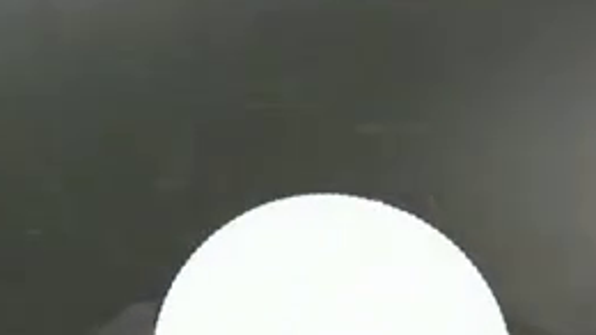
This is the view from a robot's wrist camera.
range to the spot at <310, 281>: 92 mm
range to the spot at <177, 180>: 196 mm
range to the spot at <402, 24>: 203 mm
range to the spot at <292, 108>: 199 mm
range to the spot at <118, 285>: 190 mm
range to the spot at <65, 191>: 196 mm
